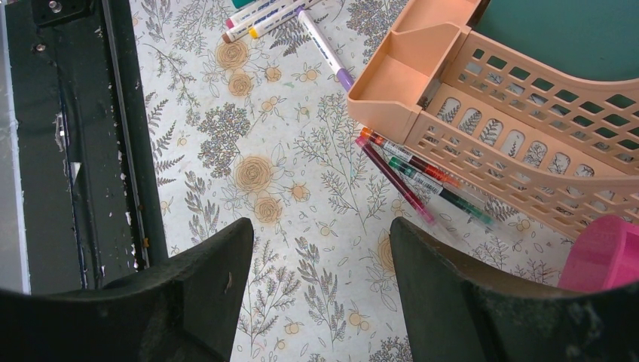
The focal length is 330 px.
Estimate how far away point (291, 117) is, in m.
0.36
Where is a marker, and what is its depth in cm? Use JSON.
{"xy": [338, 68], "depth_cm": 34.5}
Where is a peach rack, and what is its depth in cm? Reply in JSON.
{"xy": [499, 98], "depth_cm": 31.8}
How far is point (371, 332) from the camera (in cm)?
31.0
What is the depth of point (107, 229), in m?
0.35
